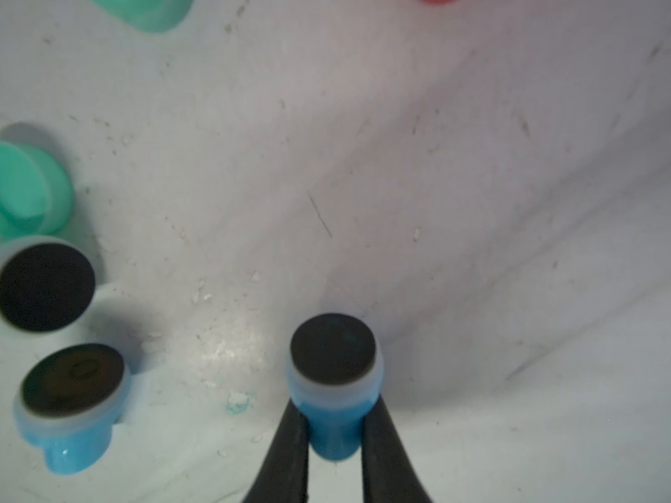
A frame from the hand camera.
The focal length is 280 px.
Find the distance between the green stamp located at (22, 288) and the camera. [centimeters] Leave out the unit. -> 7.2
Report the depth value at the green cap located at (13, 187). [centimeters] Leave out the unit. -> 8.3
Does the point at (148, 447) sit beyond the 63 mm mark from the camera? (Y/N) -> Y.
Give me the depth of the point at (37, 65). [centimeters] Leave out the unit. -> 7.8
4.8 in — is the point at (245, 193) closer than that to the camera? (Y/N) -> Y.
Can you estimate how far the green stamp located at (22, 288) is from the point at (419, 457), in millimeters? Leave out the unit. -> 134
